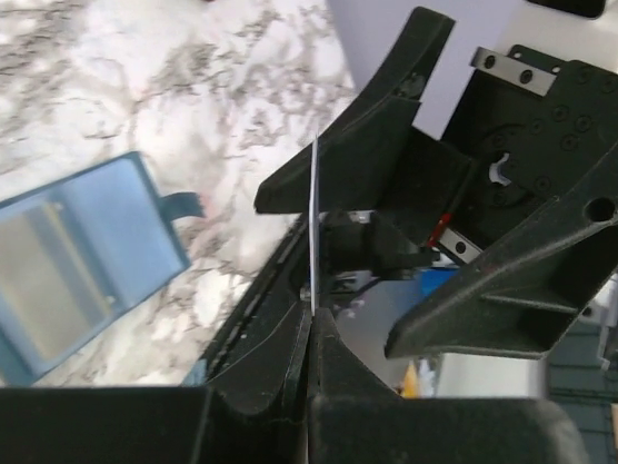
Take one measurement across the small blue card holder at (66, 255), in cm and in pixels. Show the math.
Physical size ≈ 10.0 cm
Edge pixels: (28, 193), (121, 315)
Size in the image = √((121 - 28)² + (315 - 193)²) = 153 px
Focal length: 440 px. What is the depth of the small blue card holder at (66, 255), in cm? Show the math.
Distance from the camera = focal length × physical size / size in the image = 440 × 10.0 / 153 = 28.8 cm
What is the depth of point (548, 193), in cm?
17.6
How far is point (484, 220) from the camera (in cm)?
20.7
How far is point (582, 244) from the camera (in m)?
0.162
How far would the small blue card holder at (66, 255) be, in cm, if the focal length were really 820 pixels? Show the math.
Distance from the camera = focal length × physical size / size in the image = 820 × 10.0 / 153 = 53.6 cm
